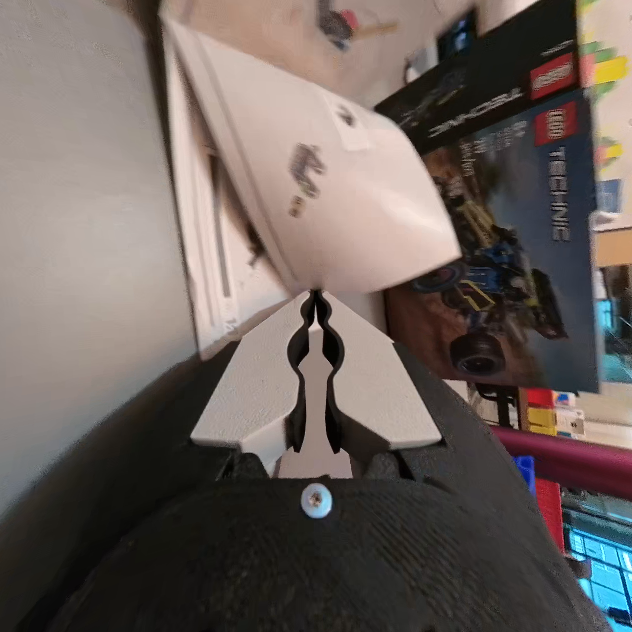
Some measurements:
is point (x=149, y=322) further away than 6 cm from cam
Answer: Yes.
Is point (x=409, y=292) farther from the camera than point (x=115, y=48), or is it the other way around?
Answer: Of point (x=409, y=292) and point (x=115, y=48), the one sitting further away is point (x=409, y=292).
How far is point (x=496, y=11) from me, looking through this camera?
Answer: Measured from the camera, point (x=496, y=11) is 24.2 cm away.
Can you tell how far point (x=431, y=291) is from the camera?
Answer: The estimated depth of point (x=431, y=291) from the camera is 22.5 cm.
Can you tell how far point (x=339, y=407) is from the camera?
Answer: The distance from the camera to point (x=339, y=407) is 7.2 cm.
